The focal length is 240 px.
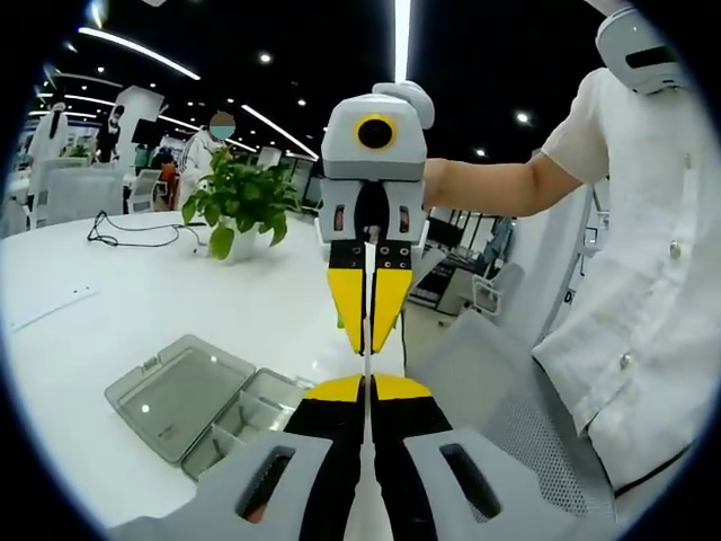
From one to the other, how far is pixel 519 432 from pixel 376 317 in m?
0.22

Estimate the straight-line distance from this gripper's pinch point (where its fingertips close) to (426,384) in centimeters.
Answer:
26.7

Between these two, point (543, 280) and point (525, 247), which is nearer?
point (543, 280)

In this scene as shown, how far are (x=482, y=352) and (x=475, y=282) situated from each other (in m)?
2.29

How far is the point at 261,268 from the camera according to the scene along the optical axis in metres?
0.64

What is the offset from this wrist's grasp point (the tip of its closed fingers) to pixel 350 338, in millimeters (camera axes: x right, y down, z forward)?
(-11, -22, 5)

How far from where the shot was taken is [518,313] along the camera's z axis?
1785 mm

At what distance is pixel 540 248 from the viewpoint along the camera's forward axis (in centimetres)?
177.6

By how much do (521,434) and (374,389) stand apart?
21.1 cm

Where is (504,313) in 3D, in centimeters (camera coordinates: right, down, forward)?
(136.2, 43.7, 203.2)

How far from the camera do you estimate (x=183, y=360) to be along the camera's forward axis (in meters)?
0.21

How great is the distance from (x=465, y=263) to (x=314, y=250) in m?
2.40

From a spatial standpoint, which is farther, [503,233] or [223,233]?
[503,233]

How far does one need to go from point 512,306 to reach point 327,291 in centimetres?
200.5

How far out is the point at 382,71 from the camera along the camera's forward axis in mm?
2477

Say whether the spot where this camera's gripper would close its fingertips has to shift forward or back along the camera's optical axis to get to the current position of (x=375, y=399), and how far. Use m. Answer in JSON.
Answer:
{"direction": "back", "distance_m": 0.032}

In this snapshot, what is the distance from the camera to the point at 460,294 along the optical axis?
281.6cm

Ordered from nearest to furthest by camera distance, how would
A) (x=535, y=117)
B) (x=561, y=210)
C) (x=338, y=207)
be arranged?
(x=338, y=207) → (x=561, y=210) → (x=535, y=117)

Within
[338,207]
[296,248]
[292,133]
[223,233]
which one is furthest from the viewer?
[292,133]

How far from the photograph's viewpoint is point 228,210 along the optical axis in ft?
1.73

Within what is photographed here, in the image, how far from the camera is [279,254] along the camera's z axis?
2.727 ft

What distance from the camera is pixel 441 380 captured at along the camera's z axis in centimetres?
31.7

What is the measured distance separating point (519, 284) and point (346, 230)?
233.5cm

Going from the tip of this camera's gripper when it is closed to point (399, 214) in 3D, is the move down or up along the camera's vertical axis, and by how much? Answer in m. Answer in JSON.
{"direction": "up", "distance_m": 0.097}

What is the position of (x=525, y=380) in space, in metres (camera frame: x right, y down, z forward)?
(0.189, 0.131, 0.211)

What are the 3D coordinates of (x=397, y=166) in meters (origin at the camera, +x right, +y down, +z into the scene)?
(0.023, -0.076, 0.163)
